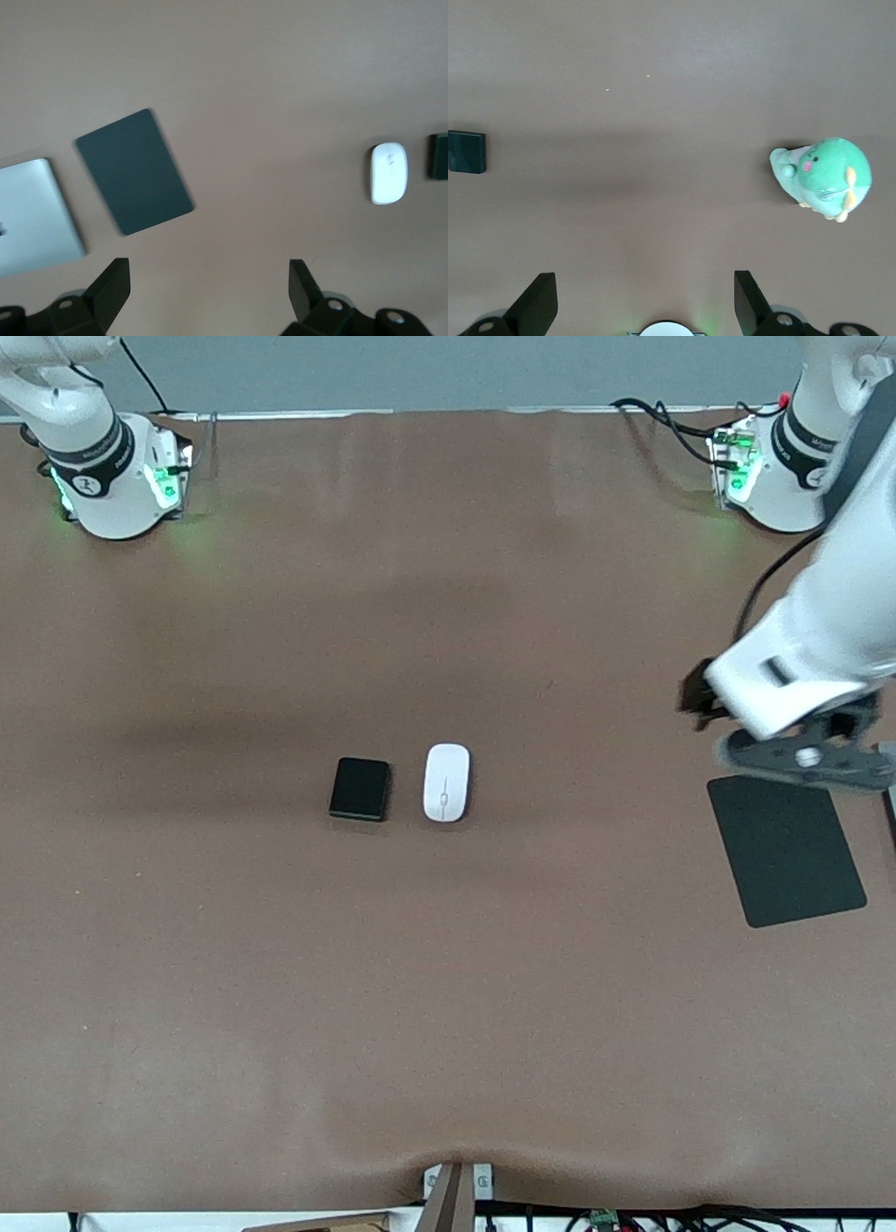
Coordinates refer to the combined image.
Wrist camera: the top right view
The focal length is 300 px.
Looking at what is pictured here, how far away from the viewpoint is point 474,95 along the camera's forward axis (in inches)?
22.91

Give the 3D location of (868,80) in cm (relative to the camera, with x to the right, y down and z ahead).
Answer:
(37.7, -16.9, 58.3)

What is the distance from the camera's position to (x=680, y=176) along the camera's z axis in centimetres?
63.0

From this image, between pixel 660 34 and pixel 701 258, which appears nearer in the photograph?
pixel 660 34

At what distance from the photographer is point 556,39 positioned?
55.7 centimetres

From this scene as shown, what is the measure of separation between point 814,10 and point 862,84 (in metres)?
0.169

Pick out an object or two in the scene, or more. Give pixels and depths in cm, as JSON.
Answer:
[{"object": "phone", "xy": [465, 152], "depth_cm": 59.5}]

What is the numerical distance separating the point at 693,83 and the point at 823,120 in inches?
10.63

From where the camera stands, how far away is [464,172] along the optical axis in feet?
2.039

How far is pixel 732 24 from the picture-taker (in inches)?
21.83

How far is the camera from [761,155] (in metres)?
0.620

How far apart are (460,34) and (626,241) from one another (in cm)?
52.2

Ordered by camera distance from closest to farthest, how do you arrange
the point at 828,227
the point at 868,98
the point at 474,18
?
the point at 474,18
the point at 868,98
the point at 828,227

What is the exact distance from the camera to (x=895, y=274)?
27.45 inches

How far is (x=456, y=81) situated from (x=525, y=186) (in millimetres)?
243

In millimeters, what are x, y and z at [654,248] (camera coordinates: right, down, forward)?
(-40, 178, 673)

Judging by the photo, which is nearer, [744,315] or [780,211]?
[744,315]

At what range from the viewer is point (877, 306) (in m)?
0.721
